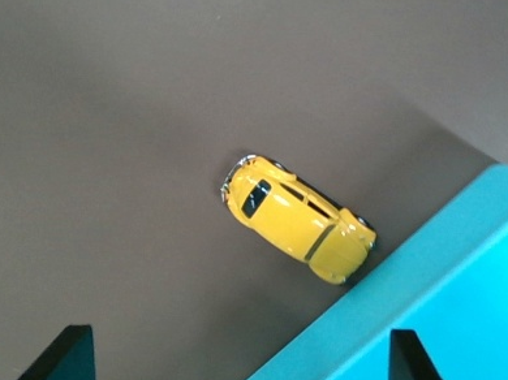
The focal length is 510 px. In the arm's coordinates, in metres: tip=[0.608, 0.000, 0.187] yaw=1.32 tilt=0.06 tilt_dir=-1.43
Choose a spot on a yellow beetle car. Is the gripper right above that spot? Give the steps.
Yellow beetle car: pixel (268, 199)
Going straight down, the gripper lands at: (274, 213)
Offset right in the picture ≈ -0.004 m
Offset up in the picture ≈ 0.009 m
Picture right, in the arm's axes = (cos(yaw), sin(yaw)) = (cos(1.32), sin(1.32)) = (0.248, 0.969)
Picture up, in the arm's axes = (-sin(yaw), cos(yaw)) = (-0.969, 0.248)
Move = offset right × picture right + offset up × picture up = -0.004 × (0.248, 0.969) + 0.009 × (-0.969, 0.248) = (-0.010, -0.002) m
New position = tip + move = (0.608, 0.000) + (-0.010, -0.002) = (0.598, -0.002) m
Length of the move = √((-0.010)² + (-0.002)²) = 0.010 m
Lined up (within 0.02 m)? 0.010 < 0.02, so yes
